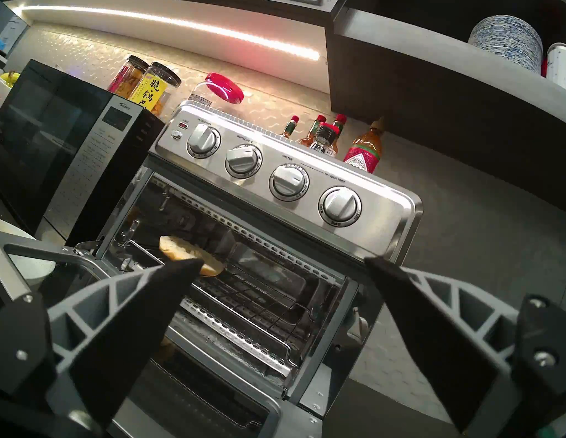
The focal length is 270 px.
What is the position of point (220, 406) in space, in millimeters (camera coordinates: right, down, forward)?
(-77, 235, 322)

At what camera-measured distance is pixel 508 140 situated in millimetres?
479

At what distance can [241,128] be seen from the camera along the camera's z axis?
0.37 meters

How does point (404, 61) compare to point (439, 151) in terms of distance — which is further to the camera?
point (439, 151)

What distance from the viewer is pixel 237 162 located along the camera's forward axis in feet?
1.15

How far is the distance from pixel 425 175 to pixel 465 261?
23.8 centimetres

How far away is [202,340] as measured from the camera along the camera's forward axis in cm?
33.1

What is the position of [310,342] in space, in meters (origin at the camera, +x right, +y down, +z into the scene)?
(0.033, 0.151, 0.328)

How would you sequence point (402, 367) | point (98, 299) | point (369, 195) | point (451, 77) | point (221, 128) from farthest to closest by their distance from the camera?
point (402, 367), point (451, 77), point (221, 128), point (369, 195), point (98, 299)

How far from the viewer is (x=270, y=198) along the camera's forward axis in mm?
338

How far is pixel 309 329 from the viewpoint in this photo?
13.24 inches

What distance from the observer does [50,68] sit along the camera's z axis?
48.8 centimetres

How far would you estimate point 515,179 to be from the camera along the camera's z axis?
1.941ft

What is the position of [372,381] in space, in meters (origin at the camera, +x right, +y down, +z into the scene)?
(0.210, 0.390, 0.620)

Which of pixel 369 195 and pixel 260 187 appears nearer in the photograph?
pixel 369 195

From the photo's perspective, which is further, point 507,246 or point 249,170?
point 507,246

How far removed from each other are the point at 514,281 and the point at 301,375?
2.044 ft

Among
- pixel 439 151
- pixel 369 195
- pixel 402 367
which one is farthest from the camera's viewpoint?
pixel 439 151

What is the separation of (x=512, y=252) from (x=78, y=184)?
0.94m

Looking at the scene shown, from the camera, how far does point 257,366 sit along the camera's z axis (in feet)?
1.22

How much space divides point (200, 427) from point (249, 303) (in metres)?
0.16

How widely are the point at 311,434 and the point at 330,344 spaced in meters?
0.10

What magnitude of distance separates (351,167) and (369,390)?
0.56 meters
